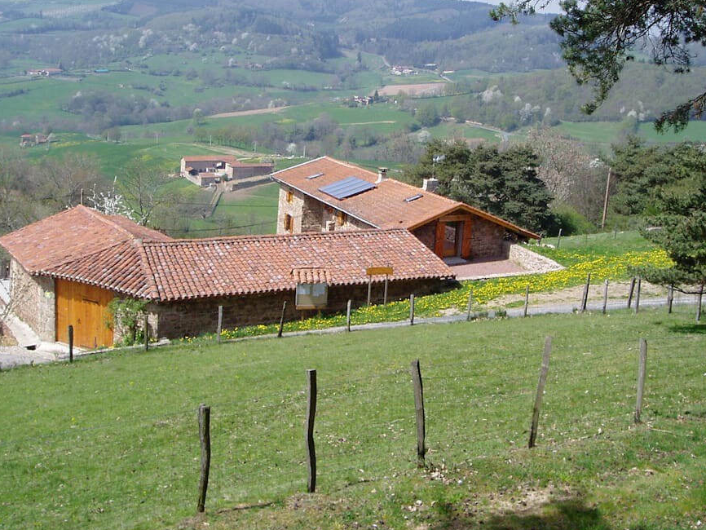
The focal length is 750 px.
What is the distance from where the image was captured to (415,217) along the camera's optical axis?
3726cm

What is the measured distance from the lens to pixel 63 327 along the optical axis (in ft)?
93.2

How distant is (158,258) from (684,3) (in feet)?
68.5

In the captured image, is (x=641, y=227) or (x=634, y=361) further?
(x=641, y=227)

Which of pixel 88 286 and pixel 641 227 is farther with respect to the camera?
pixel 641 227

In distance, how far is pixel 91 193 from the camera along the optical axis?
212 feet

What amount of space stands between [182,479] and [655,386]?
862 cm

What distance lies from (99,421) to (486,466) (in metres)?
8.03

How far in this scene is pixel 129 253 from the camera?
2724cm

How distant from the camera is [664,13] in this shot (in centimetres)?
1002

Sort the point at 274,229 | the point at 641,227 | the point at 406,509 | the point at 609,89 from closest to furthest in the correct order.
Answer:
the point at 406,509, the point at 609,89, the point at 641,227, the point at 274,229

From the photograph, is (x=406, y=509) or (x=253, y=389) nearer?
(x=406, y=509)

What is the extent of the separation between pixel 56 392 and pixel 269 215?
194 feet

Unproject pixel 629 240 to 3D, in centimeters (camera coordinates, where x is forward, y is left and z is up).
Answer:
(4086, -1527, 137)

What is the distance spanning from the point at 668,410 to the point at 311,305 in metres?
17.0

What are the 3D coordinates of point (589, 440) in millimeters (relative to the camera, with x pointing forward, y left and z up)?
(10634, -3357, -2495)

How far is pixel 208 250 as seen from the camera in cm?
2848

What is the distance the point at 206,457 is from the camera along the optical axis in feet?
30.1

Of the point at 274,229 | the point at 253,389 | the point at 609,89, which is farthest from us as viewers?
the point at 274,229

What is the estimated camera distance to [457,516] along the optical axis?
860 cm

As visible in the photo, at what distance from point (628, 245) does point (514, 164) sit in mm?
16016

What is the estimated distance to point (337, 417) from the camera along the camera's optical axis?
13.4 m

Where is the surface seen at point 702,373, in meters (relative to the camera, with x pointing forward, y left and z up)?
(14.70, -6.91, -2.15)
